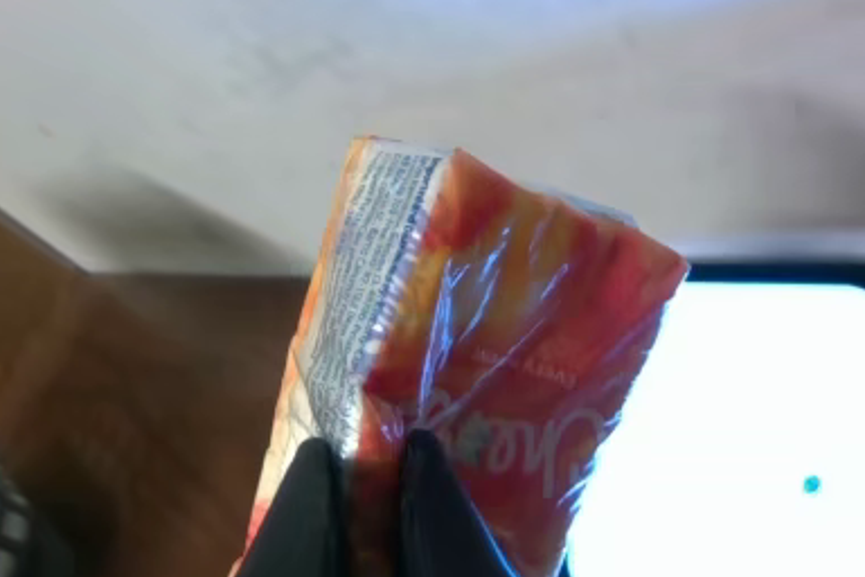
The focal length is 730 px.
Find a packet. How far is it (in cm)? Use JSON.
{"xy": [489, 291], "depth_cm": 9.5}
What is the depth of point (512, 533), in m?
0.10
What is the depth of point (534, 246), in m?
0.10
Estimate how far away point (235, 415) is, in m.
0.44
